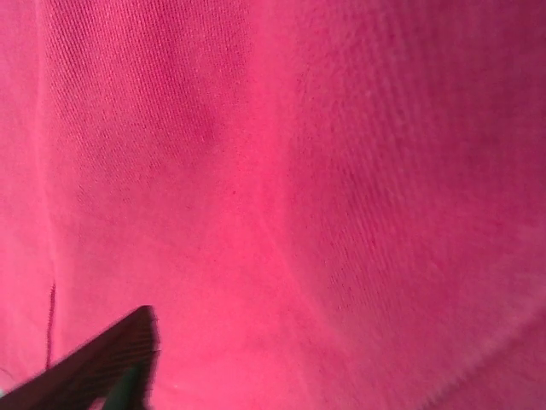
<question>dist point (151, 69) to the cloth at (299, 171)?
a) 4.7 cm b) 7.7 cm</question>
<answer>b</answer>
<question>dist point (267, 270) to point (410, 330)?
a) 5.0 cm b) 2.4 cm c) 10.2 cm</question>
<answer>c</answer>
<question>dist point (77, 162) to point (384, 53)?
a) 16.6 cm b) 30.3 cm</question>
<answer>a</answer>
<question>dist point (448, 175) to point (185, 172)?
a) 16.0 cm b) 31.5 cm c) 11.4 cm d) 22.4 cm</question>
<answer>c</answer>
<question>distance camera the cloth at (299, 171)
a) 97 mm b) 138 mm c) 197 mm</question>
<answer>b</answer>
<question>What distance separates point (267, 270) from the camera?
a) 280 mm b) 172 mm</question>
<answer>b</answer>
